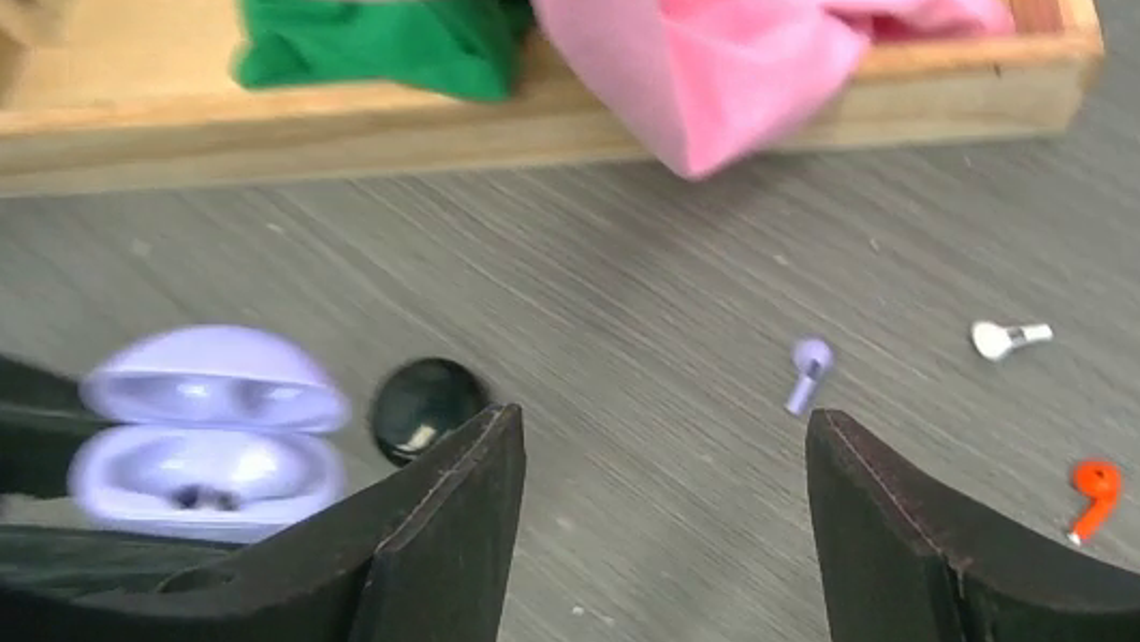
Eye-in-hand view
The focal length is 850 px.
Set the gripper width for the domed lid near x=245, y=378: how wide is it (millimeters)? 22
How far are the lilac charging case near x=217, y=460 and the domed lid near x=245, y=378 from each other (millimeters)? 18
